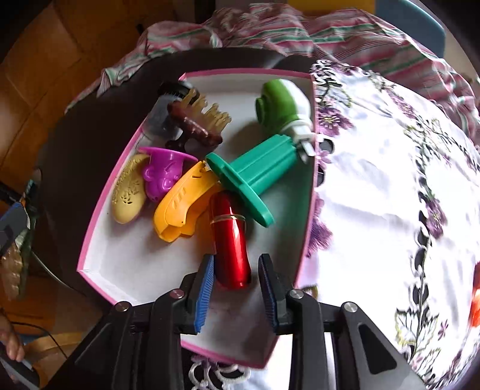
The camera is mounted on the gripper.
> In this image, is the red metallic cylinder narrower than 40 millimeters? Yes or no?
Yes
> What's the real length of the red metallic cylinder, longest dimension?
Approximately 69 millimeters
